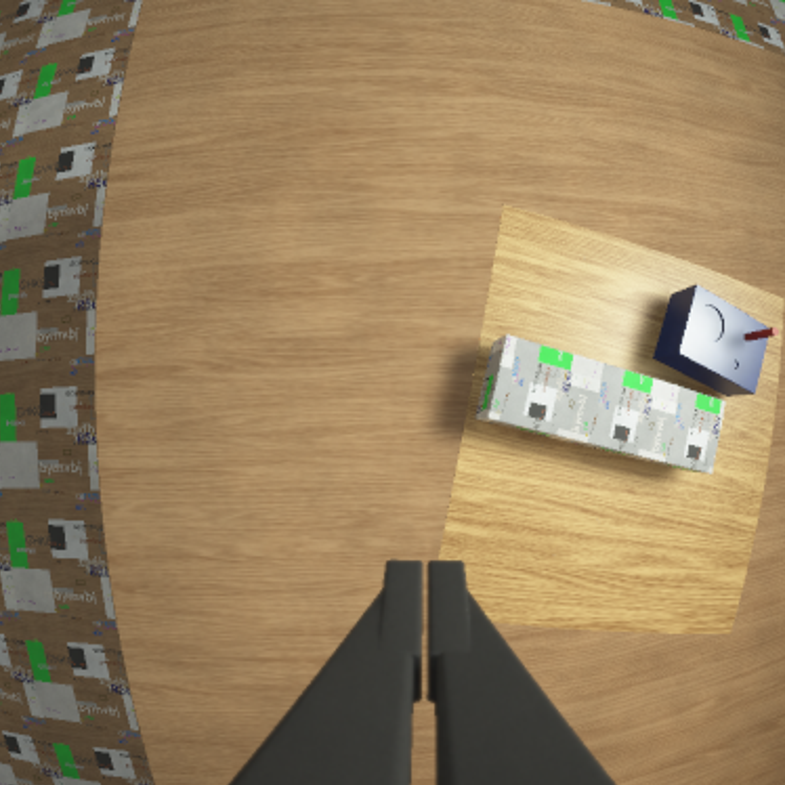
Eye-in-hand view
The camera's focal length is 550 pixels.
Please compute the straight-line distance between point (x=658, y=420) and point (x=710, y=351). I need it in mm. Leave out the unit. 81
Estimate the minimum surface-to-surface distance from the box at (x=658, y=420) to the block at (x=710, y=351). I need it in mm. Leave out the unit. 19
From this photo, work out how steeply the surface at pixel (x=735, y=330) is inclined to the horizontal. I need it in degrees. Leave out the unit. 3
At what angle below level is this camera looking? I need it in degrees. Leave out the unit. 85
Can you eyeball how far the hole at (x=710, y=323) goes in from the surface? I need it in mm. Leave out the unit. 4
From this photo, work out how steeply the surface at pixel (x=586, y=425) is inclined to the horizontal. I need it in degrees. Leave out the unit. 0
